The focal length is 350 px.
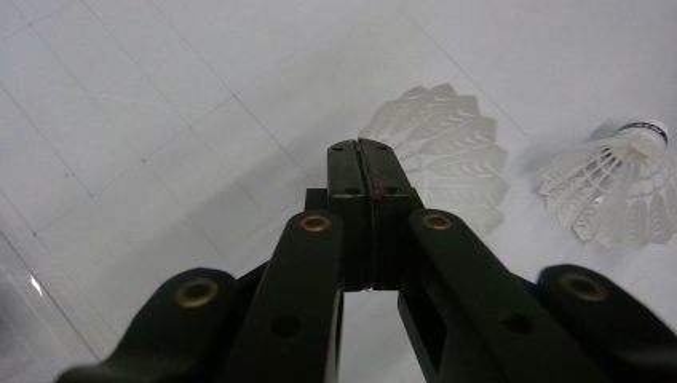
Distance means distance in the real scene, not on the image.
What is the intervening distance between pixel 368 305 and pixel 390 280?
0.304 feet

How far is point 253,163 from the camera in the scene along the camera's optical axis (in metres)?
0.189

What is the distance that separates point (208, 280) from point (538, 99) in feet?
0.758

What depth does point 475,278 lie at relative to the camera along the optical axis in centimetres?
6.1

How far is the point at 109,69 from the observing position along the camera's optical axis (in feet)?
0.626

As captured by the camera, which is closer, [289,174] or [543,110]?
[289,174]

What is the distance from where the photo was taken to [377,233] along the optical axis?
0.092 m

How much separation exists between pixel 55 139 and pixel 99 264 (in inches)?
2.80

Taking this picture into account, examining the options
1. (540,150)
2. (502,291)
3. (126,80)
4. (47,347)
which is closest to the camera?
(502,291)

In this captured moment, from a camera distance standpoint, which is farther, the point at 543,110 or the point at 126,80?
the point at 543,110

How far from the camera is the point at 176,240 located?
17.5cm

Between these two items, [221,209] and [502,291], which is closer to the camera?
[502,291]

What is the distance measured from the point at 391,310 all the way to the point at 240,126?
0.424ft

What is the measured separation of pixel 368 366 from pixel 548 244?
0.123 metres

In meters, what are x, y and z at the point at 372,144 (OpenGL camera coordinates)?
(0.013, 0.019, -0.137)

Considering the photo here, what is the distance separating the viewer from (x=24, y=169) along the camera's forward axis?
173mm

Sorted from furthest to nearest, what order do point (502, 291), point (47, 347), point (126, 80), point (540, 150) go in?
point (540, 150) > point (126, 80) > point (47, 347) > point (502, 291)

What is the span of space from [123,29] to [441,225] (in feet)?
0.709

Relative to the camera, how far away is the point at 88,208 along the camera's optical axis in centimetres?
17.3

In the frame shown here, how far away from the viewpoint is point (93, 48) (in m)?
0.193

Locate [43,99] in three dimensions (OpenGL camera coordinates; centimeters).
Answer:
(-15.9, 5.0, -18.3)

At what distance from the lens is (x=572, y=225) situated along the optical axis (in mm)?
202

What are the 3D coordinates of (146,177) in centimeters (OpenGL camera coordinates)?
(-10.2, 0.8, -18.0)
